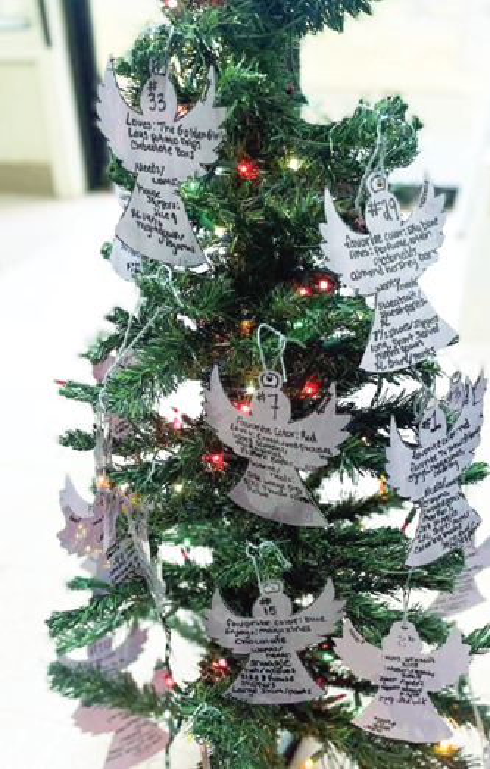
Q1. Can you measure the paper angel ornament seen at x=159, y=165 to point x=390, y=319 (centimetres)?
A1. 19.1

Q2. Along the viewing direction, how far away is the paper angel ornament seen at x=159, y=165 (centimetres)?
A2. 76.6

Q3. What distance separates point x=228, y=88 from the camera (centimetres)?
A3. 75.8

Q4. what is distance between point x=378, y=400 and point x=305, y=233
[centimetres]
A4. 15.4

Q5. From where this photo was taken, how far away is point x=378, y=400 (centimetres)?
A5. 87.0

